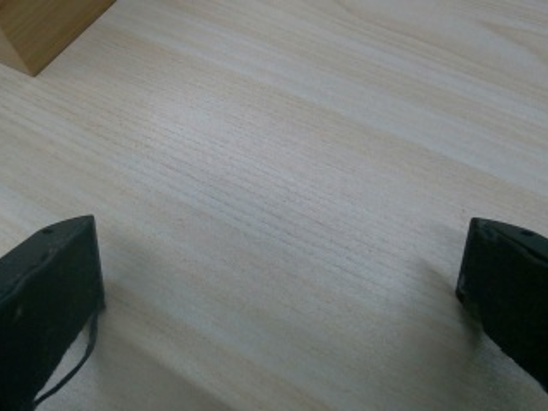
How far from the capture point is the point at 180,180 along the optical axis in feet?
0.360

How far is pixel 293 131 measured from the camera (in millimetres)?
121

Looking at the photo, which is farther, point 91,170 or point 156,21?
point 156,21

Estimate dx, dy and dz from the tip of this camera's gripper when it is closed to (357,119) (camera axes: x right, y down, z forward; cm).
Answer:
(2.7, -3.7, 1.3)

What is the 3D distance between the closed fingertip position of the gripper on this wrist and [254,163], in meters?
0.022

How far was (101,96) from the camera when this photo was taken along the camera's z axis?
0.402 ft

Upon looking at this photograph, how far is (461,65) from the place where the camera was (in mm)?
140

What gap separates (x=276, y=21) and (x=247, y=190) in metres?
0.077

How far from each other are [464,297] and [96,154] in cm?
11.2

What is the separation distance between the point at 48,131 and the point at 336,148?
0.305 ft

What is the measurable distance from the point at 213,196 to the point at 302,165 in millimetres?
29

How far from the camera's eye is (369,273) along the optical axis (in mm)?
101

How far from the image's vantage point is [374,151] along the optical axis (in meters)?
0.120

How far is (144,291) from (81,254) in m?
0.026

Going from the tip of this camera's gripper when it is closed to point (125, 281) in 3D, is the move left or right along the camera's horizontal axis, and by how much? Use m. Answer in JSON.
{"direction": "left", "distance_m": 0.039}

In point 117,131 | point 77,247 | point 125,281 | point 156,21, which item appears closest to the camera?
point 77,247

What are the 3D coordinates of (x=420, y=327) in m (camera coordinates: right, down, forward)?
(0.036, 0.031, 0.096)

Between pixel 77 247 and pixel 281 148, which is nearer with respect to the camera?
pixel 77 247

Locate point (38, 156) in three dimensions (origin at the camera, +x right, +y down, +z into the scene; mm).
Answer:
(-73, -15, 110)

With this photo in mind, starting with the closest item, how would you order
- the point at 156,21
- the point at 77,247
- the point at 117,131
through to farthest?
the point at 77,247 → the point at 117,131 → the point at 156,21

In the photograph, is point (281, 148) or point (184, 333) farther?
point (281, 148)

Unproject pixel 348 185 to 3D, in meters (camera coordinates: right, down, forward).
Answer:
(0.022, -0.006, 0.113)

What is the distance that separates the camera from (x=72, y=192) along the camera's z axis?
10.5 centimetres

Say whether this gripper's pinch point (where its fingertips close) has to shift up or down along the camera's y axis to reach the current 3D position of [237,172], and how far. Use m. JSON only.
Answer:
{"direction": "up", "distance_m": 0.019}

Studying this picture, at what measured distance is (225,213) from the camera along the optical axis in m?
0.106

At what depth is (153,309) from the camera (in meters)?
0.092
